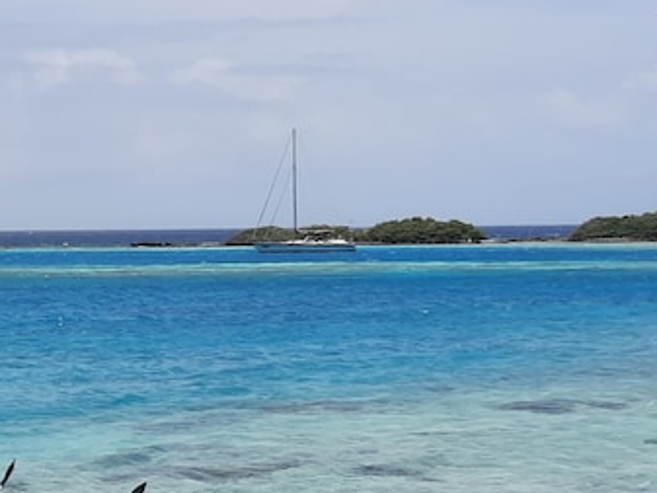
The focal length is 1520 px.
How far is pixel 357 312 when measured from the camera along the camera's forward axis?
234 feet

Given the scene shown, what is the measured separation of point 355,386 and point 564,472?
14.0m

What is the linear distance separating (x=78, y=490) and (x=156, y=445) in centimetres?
485

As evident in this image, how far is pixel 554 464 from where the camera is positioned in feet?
85.3

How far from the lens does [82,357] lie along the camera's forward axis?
155 ft

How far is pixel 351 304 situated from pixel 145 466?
52.4m

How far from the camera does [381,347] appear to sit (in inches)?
2005

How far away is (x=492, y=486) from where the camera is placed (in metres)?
23.8

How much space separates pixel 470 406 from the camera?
113 ft

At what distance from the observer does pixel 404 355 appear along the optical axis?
47626 millimetres

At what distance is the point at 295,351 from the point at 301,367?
551cm

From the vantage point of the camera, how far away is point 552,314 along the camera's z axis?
6805 centimetres

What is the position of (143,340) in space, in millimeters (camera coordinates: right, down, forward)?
(-6733, 3395, 54458)

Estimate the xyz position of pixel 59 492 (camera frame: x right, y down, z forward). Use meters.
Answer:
(-4.27, 3.89, 23.62)

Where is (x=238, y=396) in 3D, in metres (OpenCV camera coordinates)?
(-2.19, 3.64, 36.57)

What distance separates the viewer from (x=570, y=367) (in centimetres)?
4321
